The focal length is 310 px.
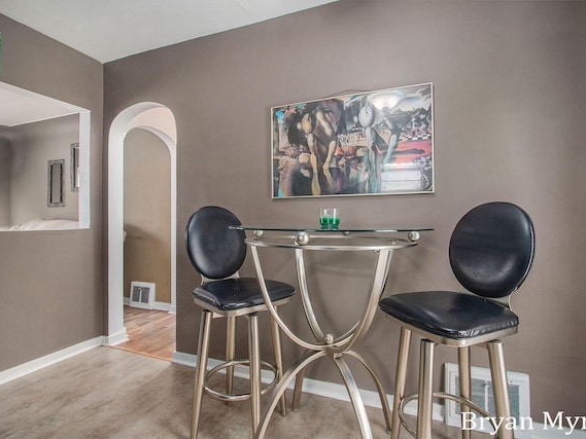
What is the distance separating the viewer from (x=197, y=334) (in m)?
2.50

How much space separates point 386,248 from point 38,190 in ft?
14.8

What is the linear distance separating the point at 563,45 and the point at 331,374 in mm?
2343

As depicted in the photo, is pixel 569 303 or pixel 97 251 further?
pixel 97 251

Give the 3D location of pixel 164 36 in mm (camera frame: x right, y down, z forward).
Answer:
(-1036, -1484, 2536)

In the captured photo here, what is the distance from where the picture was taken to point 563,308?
1553mm

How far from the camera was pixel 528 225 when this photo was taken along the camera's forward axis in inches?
47.2

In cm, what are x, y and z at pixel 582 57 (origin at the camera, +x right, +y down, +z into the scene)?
(150, -84, 151)

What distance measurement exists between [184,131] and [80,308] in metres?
1.84

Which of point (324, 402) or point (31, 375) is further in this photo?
point (31, 375)

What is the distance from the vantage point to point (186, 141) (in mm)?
2578

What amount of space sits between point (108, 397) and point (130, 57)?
2.77 meters

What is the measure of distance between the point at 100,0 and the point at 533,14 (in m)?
2.67

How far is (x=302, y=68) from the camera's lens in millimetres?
2154

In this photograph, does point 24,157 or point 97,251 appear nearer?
point 97,251

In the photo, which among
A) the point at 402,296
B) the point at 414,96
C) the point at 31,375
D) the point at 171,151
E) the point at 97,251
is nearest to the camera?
the point at 402,296

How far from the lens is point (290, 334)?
1.42 meters

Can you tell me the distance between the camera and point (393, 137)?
1865 millimetres

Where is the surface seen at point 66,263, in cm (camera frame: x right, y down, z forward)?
(-194, 38, 274)

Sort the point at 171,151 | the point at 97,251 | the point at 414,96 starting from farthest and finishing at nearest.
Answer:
the point at 171,151 > the point at 97,251 > the point at 414,96

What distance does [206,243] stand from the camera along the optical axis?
1800mm

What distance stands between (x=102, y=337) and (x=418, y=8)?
3.68 m

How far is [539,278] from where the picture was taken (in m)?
1.60
